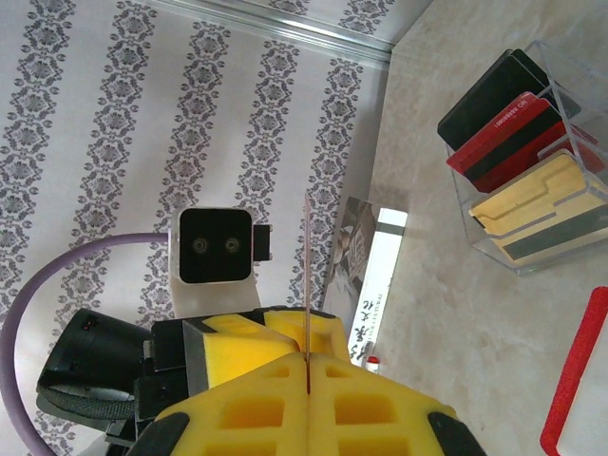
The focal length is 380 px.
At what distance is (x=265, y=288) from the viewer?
28.22 inches

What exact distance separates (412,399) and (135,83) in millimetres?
750

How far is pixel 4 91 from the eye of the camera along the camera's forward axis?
0.63 metres

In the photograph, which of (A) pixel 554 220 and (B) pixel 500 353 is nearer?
(A) pixel 554 220

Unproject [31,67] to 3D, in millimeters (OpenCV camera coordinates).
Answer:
(-472, -285, 641)

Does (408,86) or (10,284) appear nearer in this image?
(408,86)

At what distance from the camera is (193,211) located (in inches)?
7.99

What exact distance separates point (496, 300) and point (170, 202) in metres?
0.56

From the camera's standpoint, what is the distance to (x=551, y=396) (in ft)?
0.80

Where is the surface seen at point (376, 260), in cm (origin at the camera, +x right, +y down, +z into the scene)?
(9.8, 3.9, 50.9)

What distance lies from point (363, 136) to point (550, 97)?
1.788 ft

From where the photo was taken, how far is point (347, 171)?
746 mm

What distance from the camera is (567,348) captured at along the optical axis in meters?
0.24

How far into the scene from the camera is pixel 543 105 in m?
0.22

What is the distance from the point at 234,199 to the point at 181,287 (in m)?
0.51

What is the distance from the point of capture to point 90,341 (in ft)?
0.75

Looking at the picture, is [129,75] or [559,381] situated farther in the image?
[129,75]

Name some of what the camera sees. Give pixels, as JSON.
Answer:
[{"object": "clear stand", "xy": [522, 152]}]
